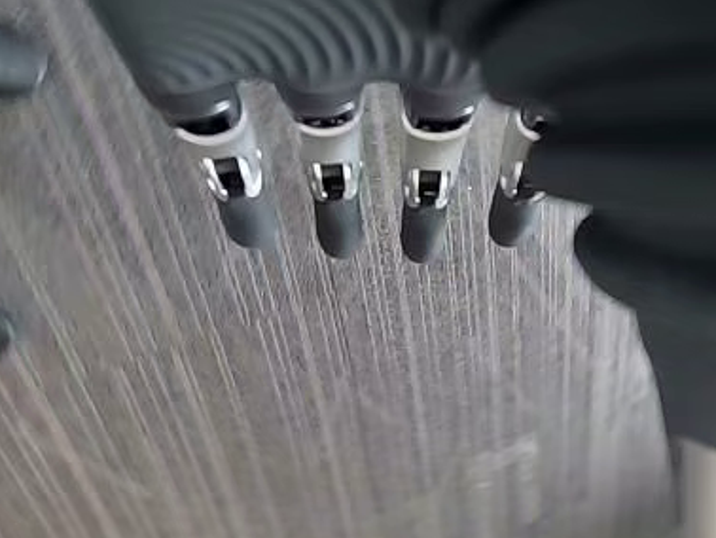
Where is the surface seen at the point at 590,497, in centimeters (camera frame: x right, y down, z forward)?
(44.4, 43.4, 104.0)

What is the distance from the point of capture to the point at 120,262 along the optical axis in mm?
615

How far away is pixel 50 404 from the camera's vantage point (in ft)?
2.05

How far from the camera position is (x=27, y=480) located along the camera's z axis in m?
0.64

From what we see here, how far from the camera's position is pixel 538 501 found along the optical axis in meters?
0.98

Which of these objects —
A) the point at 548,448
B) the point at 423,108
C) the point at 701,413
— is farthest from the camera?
the point at 548,448

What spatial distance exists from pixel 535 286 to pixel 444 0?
800 millimetres

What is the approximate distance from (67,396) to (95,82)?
30.3 cm

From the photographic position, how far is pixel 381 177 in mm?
692

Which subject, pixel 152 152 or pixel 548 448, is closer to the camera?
pixel 152 152

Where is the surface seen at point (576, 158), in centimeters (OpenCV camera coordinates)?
(2.6, -1.3, 7.0)

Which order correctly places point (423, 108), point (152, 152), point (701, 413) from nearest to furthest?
1. point (701, 413)
2. point (423, 108)
3. point (152, 152)

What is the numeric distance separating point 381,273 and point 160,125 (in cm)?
27.8

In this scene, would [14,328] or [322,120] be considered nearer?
[322,120]

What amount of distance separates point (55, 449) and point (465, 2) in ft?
2.29

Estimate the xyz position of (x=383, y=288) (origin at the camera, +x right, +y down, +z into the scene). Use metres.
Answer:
(0.032, 0.025, 0.734)

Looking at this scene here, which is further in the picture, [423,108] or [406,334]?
[406,334]

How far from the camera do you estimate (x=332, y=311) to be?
71.7cm

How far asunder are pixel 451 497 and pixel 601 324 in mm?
366

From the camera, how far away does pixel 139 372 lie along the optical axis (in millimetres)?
651

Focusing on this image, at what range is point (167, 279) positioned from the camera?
0.64 metres

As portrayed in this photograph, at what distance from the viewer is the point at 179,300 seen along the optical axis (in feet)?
2.12

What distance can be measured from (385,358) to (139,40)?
693 millimetres
